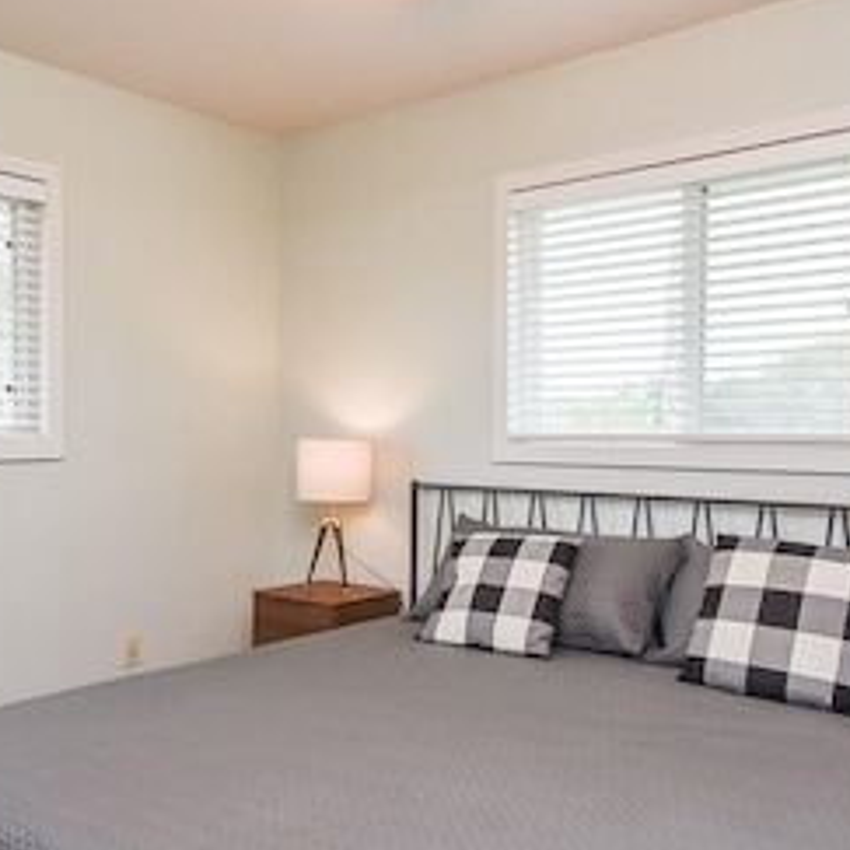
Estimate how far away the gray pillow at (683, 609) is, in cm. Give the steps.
Opposite edges: (700, 540), (661, 664)
Physical span ≈ 37.4 cm
Span in pixels = √((700 − 661)² + (664 − 540)²) = 130 px
Focal length ≈ 990 px
Distance = focal length × physical span / span in pixels = 990 × 37.4 / 130 = 284.8 cm
